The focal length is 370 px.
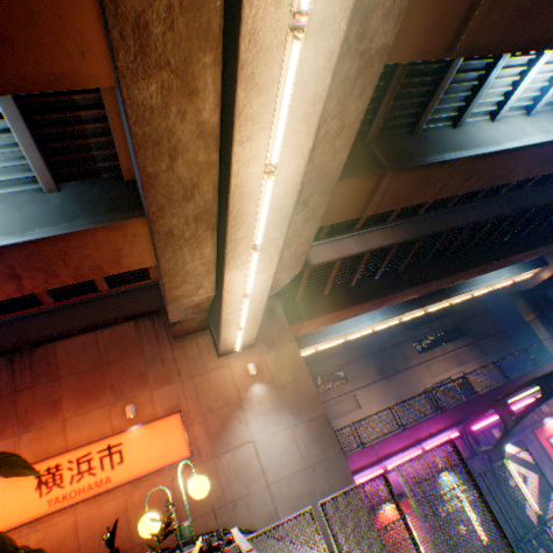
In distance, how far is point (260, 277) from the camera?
33.9 feet

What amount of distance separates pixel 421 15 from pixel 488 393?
20099 mm

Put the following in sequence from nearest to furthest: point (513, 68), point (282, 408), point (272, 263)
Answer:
1. point (272, 263)
2. point (513, 68)
3. point (282, 408)

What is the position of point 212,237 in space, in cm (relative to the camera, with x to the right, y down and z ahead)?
(-152, -94, 896)

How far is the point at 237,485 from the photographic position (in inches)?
513

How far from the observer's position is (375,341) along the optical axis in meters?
44.2

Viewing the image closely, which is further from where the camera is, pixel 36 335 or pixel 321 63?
pixel 36 335

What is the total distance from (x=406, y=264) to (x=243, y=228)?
702 inches

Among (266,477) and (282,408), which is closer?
(266,477)

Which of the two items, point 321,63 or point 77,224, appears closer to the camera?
point 321,63

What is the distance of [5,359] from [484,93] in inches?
756

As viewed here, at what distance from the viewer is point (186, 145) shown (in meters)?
6.36

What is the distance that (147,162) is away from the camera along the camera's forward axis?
20.9 feet

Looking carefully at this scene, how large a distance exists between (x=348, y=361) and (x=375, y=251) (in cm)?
2489

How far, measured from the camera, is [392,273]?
22.9 m

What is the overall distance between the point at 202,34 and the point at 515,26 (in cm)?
715

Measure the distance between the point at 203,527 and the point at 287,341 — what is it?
23.4 feet

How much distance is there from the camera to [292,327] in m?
20.4

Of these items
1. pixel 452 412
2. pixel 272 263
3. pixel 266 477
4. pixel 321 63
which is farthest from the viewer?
pixel 452 412

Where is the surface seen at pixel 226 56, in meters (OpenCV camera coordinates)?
(-0.68, -3.04, 5.10)

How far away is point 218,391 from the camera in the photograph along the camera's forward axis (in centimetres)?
1451

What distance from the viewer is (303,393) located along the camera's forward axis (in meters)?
15.0

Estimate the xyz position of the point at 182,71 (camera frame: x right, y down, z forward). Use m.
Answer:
(-1.33, -2.90, 5.24)
